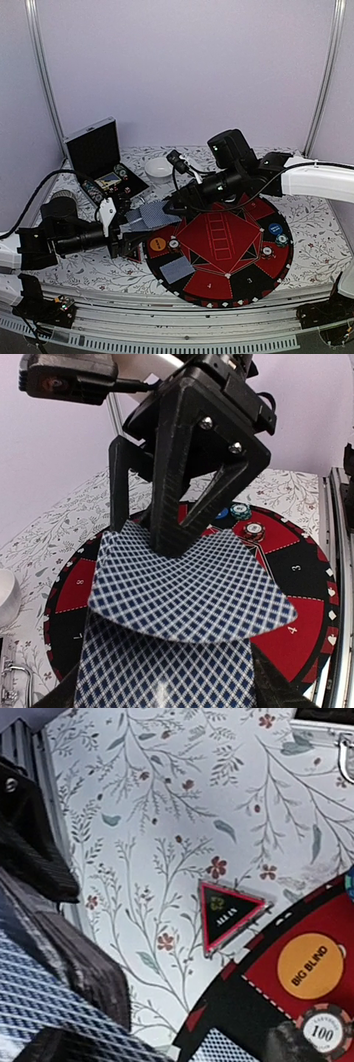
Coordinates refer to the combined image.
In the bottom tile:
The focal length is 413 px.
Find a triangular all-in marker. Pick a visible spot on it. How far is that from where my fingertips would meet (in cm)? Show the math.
Where the fingertips would meet: pixel (165, 1045), depth ~ 9.3 cm
Triangular all-in marker: pixel (230, 914), depth ~ 31.6 cm
Forward = object depth - fingertip depth = 31.6 - 9.3 = 22.3 cm
Right of the fingertips ~ 5.4 cm
Down from the fingertips ~ 0.9 cm
Distance = sqrt(forward**2 + right**2 + down**2) = sqrt(22.3**2 + 5.4**2 + 0.9**2) = 23.0 cm
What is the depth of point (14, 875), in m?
0.127
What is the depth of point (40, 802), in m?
0.176
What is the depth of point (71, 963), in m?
0.086
